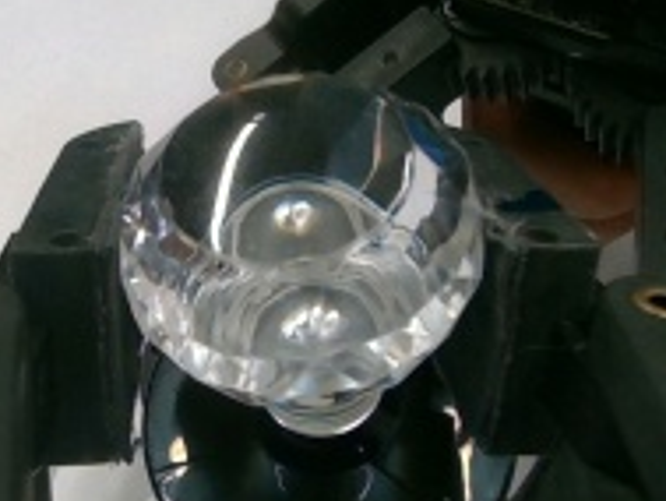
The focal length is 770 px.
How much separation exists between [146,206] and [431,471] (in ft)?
0.172

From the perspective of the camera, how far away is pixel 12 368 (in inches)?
2.60

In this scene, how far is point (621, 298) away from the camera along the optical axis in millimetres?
83

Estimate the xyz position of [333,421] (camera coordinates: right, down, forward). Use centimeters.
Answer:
(0.0, 2.1, 9.7)

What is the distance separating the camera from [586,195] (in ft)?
0.586

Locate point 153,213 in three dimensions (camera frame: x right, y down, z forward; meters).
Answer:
(-0.022, -0.004, 0.090)

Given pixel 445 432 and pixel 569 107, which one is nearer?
pixel 445 432

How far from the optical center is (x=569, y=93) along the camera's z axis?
14.4 centimetres

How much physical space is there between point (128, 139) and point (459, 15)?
2.67 inches

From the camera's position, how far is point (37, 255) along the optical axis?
78 mm

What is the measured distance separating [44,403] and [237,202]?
0.106 ft

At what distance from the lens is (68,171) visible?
0.096m

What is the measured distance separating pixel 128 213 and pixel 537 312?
48 millimetres

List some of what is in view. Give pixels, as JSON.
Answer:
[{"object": "clear faceted knob", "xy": [297, 252]}]

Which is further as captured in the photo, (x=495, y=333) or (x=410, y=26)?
(x=410, y=26)

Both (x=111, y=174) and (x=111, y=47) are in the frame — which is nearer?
(x=111, y=174)

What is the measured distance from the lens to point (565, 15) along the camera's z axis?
0.129m

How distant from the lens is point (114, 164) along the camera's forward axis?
0.329ft
